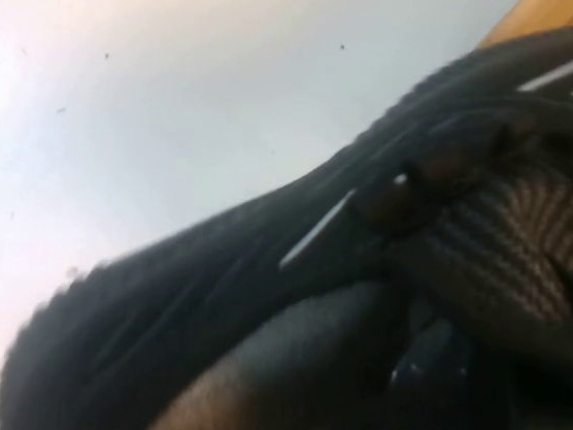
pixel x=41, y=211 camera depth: 43.8 cm.
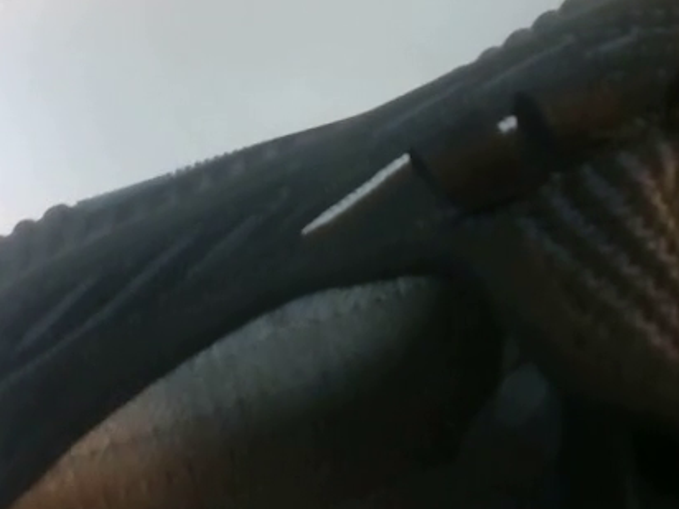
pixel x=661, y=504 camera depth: 8.5 cm.
